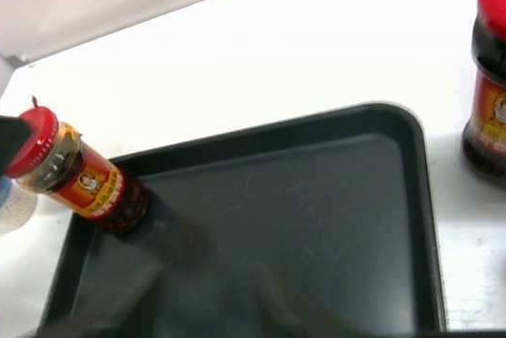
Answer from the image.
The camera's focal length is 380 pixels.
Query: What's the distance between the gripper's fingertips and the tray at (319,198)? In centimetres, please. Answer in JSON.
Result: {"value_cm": 18.5}
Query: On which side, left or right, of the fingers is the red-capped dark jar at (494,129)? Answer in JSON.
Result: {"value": "right"}
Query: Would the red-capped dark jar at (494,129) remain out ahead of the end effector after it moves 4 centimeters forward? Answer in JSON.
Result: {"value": true}
